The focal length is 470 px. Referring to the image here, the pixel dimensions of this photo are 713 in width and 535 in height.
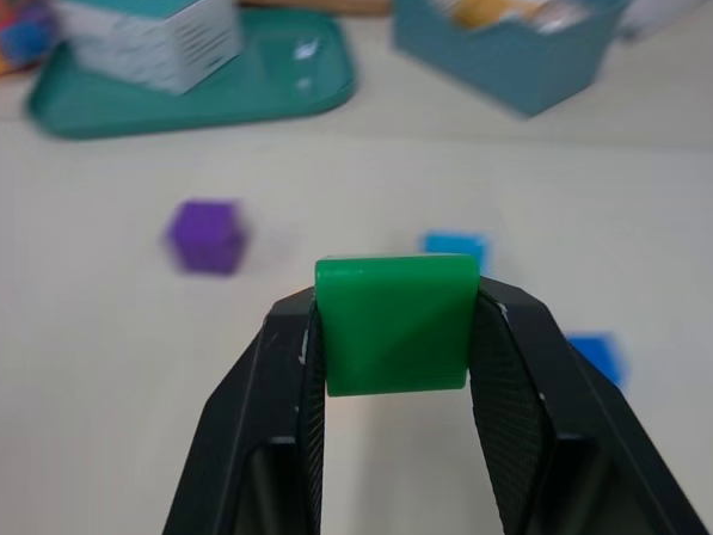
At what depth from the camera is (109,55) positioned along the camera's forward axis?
0.400m

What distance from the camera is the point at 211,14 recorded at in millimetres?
380

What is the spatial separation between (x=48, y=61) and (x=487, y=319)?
1.616 feet

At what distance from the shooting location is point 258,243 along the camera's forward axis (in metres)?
0.267

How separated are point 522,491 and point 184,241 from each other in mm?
199

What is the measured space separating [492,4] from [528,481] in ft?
1.324

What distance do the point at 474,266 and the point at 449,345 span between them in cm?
1.7

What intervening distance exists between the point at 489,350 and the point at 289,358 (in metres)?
0.034

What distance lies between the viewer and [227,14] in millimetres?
392

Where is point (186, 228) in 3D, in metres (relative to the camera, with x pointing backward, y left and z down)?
(-0.227, 0.084, -0.019)

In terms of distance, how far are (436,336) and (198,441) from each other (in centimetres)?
4.7

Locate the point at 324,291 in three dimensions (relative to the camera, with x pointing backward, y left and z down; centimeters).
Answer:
(-8.4, 0.6, 0.4)

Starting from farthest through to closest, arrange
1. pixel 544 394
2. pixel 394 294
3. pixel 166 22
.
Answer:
1. pixel 166 22
2. pixel 394 294
3. pixel 544 394

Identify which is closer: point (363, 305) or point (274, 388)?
point (274, 388)

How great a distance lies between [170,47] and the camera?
36.5cm

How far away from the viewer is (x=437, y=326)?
89mm

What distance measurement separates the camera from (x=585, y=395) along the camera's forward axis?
0.063m

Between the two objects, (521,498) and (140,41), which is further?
(140,41)

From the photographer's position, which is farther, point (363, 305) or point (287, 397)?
point (363, 305)

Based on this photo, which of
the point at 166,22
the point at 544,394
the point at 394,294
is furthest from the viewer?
the point at 166,22

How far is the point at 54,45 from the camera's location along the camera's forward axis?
42.6 centimetres

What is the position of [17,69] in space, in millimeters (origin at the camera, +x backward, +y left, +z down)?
(-424, 320, -187)

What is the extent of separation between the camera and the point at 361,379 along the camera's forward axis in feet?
0.309
